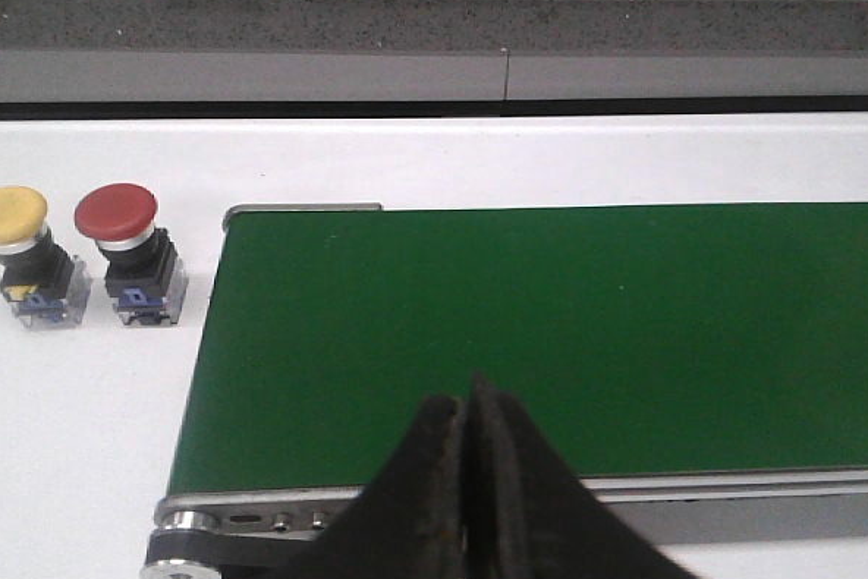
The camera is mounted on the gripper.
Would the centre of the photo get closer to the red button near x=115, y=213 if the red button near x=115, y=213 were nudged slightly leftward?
no
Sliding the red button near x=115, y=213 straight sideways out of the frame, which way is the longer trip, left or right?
right
